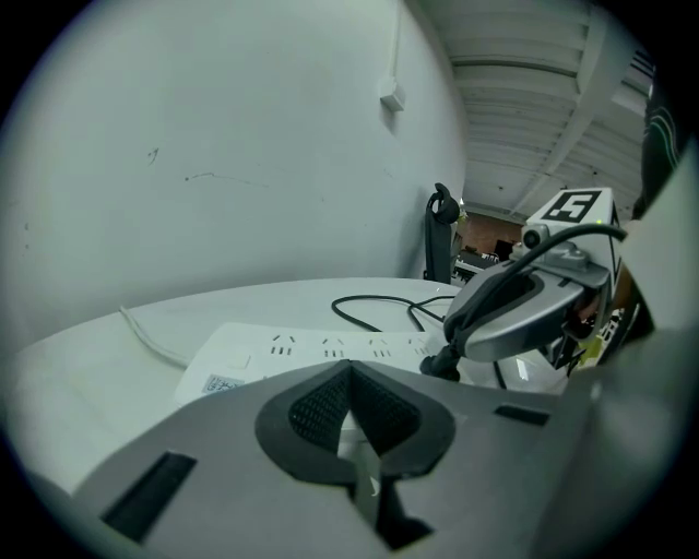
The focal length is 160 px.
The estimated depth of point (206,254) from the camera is 0.22 m.
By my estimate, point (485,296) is 0.10 m from the camera.
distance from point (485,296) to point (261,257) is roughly 0.34 m
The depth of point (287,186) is 0.29 m.
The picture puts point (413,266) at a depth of 0.97 m.
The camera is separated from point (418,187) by 0.72 m.
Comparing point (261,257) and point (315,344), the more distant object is point (261,257).
